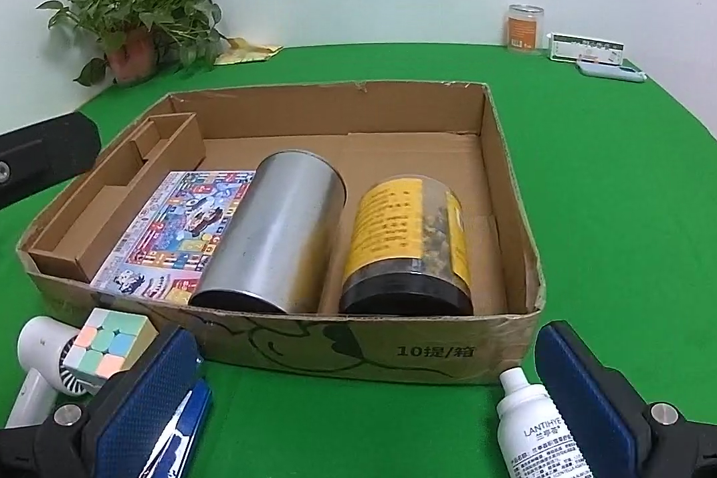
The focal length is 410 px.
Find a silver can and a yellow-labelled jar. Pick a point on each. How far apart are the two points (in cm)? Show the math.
Silver can: pixel (273, 239), depth ≈ 27.1 cm
Yellow-labelled jar: pixel (407, 239), depth ≈ 25.0 cm
Difference in the image plane ≈ 8.7 cm
Depth difference = 27.1 - 25.0 = 2.1 cm
Total distance = √(difference in the image plane² + depth difference²) = √(8.7² + 2.1²) = 8.9 cm
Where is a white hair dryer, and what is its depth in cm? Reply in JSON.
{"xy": [36, 376], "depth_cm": 22.1}
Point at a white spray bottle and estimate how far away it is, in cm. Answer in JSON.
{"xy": [554, 470], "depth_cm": 16.6}
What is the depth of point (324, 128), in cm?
53.6
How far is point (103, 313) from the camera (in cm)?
25.3
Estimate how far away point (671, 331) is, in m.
0.260
